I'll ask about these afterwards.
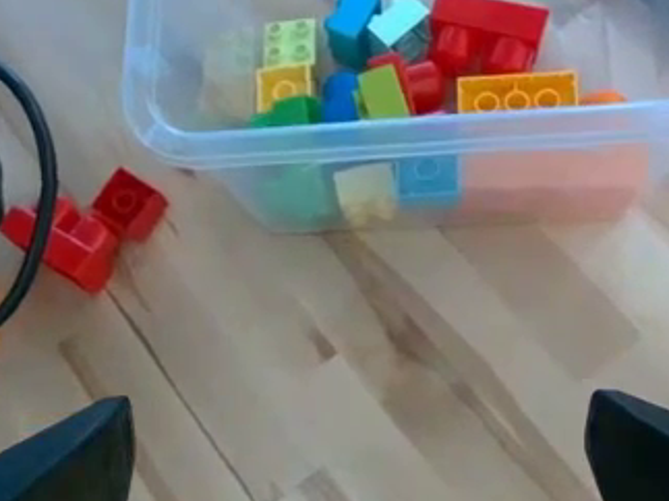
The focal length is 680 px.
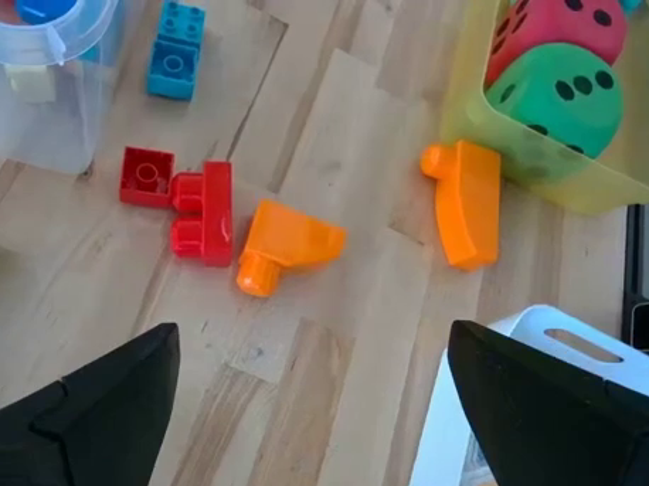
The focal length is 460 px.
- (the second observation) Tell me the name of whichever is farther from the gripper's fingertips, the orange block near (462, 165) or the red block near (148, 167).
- the orange block
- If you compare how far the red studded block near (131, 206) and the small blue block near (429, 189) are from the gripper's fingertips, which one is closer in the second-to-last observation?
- the small blue block
